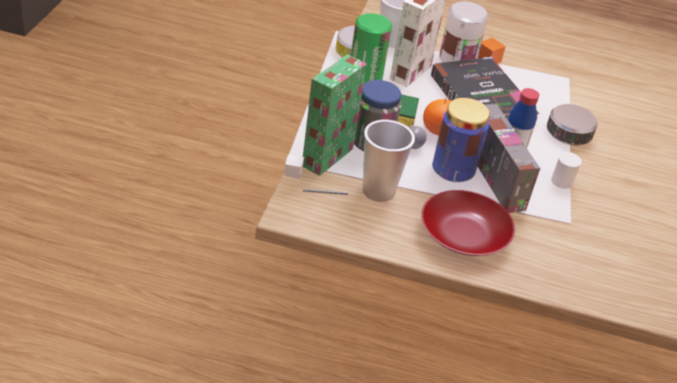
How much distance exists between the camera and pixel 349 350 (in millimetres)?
2071

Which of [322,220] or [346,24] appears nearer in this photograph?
[322,220]

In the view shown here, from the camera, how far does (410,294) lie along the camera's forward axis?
2226mm

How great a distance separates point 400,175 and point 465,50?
0.418 meters

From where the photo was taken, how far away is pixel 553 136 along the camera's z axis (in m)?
1.613

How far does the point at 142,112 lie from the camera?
2.641 metres

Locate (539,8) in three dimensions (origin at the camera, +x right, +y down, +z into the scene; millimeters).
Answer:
(436, -398, 1982)

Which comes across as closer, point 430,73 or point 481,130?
point 481,130

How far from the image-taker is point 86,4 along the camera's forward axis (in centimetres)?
304.9

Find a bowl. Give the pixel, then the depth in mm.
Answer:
[468,223], 1419 mm

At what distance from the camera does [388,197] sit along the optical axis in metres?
1.431

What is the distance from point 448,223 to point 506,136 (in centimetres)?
17.4

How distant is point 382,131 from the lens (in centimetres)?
141.6

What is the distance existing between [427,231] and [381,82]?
0.919 ft

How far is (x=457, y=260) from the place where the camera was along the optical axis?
1359 millimetres

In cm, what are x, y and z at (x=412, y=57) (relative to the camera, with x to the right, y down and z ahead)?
(13.3, -24.2, 164.2)

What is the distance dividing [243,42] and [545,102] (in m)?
1.496

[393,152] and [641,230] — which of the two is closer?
[393,152]
